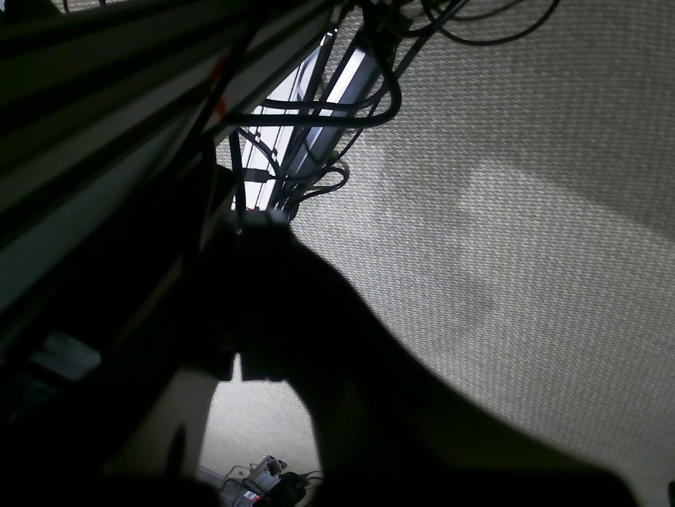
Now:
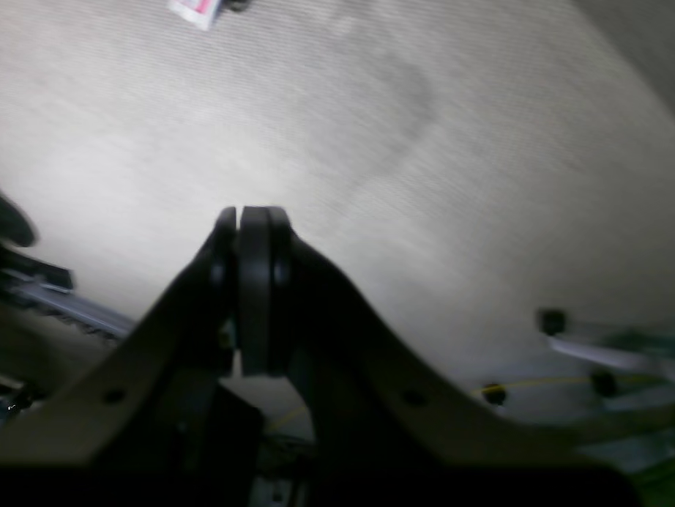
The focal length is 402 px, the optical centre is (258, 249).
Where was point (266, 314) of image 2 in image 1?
on the gripper
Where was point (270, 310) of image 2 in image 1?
on the gripper
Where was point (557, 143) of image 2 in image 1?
out of view
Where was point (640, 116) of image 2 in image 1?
out of view
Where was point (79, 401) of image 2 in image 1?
on the gripper
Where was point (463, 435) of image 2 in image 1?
on the gripper
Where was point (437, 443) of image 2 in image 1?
on the gripper
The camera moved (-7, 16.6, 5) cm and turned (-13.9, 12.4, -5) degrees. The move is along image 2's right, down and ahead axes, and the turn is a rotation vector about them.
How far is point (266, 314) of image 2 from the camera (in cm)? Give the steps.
Same point in image 1: it moves with the camera, so can't triangulate
Depth by eye ≈ 9.2 cm
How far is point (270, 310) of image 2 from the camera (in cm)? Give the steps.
Same point in image 1: it moves with the camera, so can't triangulate
Depth by eye ≈ 9.1 cm
